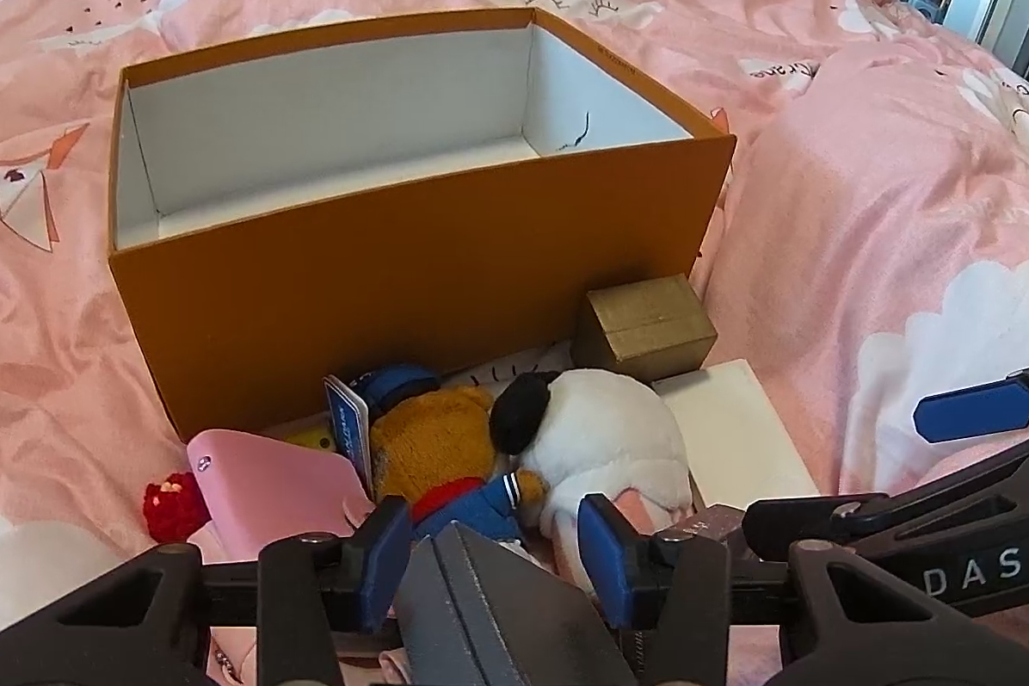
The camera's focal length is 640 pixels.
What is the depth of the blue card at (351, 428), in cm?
29.1
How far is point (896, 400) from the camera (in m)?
0.286
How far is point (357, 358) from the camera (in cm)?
29.7
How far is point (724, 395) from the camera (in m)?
0.327
